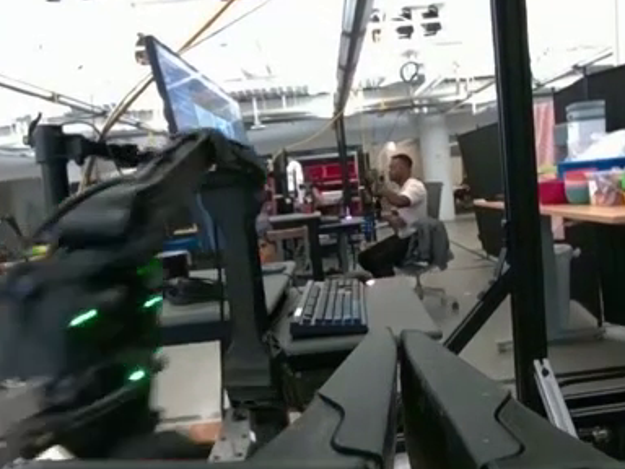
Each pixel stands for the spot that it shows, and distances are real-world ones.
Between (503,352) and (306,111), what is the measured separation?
302.8 cm

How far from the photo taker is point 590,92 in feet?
11.053

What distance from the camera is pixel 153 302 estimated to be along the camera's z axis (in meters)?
0.441

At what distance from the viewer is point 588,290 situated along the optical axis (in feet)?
11.320

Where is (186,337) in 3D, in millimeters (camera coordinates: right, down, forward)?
(-242, 201, 1030)

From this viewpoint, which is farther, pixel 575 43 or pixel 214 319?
pixel 575 43

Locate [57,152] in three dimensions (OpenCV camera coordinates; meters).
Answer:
(-0.503, -0.161, 1.089)

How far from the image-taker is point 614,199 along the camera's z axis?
2157mm

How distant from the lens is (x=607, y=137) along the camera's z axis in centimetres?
249.6

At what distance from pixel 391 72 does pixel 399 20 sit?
0.467m

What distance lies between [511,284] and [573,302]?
337.7cm

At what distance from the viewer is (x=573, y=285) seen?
3.611 m

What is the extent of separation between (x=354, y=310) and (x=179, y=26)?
389.1 cm

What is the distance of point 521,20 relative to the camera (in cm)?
63.0

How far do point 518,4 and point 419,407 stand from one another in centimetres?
66.5

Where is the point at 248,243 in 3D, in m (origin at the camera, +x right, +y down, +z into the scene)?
(-0.078, 0.012, 0.663)

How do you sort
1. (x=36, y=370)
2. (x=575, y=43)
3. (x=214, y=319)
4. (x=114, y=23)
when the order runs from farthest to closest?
1. (x=114, y=23)
2. (x=575, y=43)
3. (x=214, y=319)
4. (x=36, y=370)

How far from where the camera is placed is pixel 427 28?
498.3cm

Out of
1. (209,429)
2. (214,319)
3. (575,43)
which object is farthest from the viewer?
(575,43)

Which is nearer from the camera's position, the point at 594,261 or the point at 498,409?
the point at 498,409

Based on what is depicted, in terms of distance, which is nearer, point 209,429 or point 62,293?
point 62,293

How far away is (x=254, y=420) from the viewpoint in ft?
2.376

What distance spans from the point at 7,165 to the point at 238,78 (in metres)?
2.299
